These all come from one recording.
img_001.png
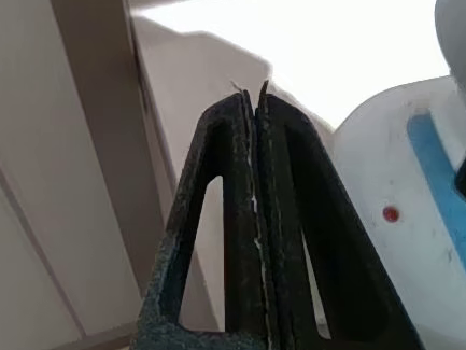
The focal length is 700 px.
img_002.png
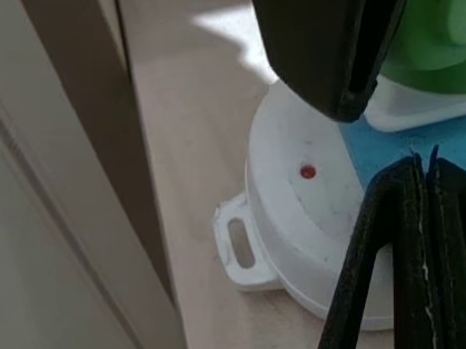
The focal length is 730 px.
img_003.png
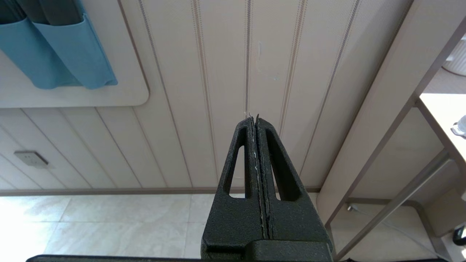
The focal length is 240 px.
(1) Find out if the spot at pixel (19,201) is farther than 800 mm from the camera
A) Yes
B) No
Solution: A)
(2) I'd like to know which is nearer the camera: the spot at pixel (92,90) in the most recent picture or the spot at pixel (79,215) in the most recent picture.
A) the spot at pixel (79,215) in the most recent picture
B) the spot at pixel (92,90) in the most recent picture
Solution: B)
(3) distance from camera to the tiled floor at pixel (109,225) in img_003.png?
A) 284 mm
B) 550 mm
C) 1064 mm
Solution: C)
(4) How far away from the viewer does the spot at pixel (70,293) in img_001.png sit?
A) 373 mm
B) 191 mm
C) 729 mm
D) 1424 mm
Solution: C)
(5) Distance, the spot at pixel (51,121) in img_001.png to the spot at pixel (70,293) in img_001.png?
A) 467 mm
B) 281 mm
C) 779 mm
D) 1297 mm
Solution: B)
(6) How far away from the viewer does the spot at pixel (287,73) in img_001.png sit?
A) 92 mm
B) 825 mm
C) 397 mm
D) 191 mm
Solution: D)
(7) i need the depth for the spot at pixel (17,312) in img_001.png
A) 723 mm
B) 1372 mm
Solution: A)
